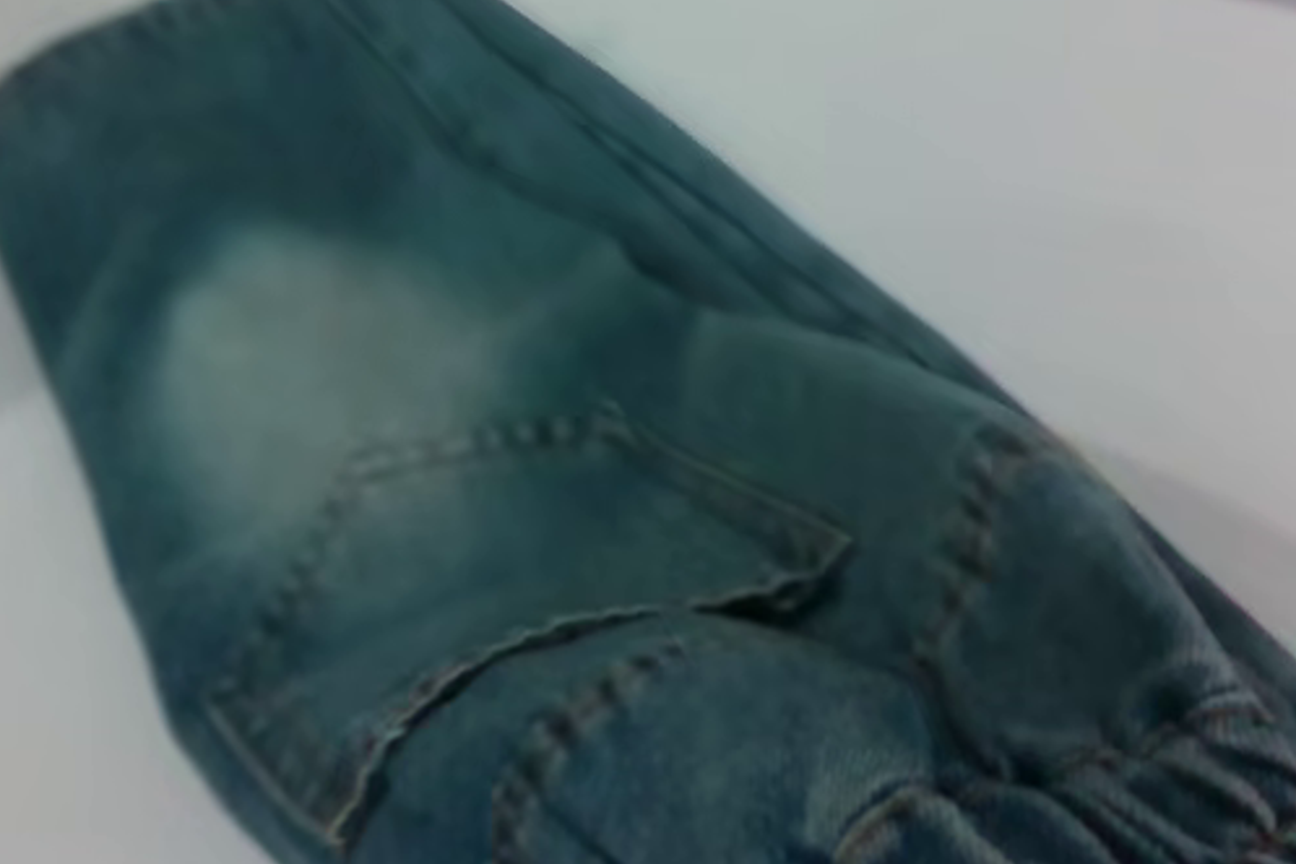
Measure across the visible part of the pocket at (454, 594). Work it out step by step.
True size ≈ 14.5 cm
Edges: (213, 720), (710, 462)
Size in pixels = sqrt((710 - 213)^2 + (720 - 462)^2) = 560 px
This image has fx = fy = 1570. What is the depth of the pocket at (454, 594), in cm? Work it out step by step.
Distance = focal length * true size / size in pixels = 1570 * 14.5 / 560 = 40.7 cm
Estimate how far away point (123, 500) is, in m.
0.47
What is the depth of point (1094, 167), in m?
0.42
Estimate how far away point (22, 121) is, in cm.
59.9
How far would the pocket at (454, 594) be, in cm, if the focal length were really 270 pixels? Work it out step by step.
Distance = focal length * true size / size in pixels = 270 * 14.5 / 560 = 7.0 cm
